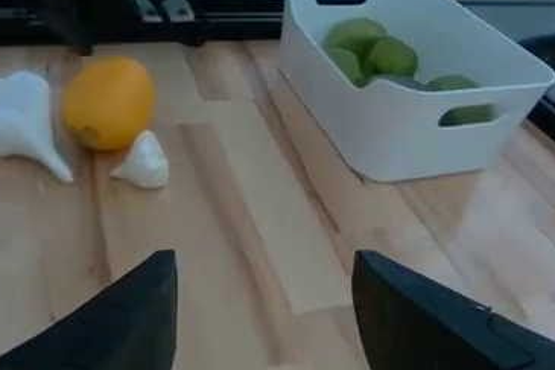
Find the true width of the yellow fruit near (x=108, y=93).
6.5cm
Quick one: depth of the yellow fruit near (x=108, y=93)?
Its depth is about 32.0cm.
